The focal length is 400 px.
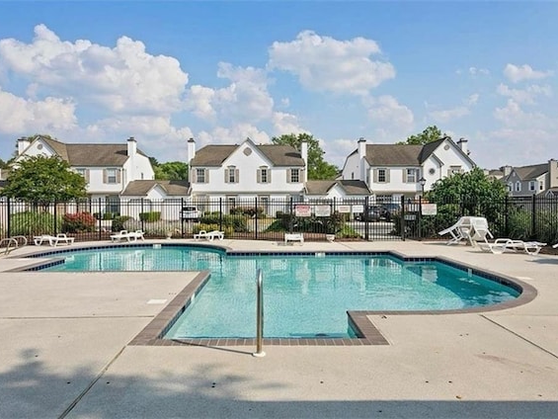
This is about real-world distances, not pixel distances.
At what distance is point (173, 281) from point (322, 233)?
12615mm

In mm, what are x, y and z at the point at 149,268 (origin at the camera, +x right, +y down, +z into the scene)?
(-3908, 1774, 12062)

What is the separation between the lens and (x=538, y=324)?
531cm

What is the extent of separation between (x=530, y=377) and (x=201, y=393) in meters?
2.91

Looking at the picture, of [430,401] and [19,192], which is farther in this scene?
[19,192]

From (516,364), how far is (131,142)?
39.2 meters

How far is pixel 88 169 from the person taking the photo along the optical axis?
3714 centimetres

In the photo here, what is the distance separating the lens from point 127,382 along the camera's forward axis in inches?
136

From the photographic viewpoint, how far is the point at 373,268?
12.2 meters

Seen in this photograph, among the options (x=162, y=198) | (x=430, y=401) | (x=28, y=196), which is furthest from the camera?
(x=162, y=198)

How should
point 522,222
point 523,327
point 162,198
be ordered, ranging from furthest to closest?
point 162,198 > point 522,222 > point 523,327

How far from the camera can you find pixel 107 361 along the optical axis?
3953 millimetres

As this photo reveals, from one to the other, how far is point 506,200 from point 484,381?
15798 millimetres

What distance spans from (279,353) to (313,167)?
57.7m

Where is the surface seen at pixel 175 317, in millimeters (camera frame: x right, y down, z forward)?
(-1488, 1550, 5735)

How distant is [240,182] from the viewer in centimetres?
3706

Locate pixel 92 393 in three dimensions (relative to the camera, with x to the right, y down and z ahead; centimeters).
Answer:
(-153, 151, 327)

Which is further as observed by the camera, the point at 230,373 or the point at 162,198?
the point at 162,198

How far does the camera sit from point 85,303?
20.9ft

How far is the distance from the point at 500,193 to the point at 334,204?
731 cm

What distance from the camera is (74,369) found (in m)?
3.75

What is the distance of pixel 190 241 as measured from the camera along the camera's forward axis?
1752 cm
